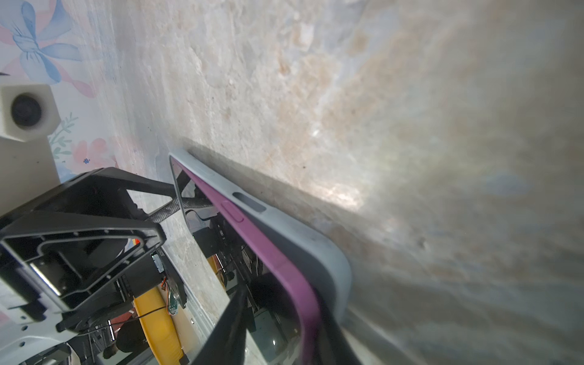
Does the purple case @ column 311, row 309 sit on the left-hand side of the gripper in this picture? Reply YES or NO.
NO

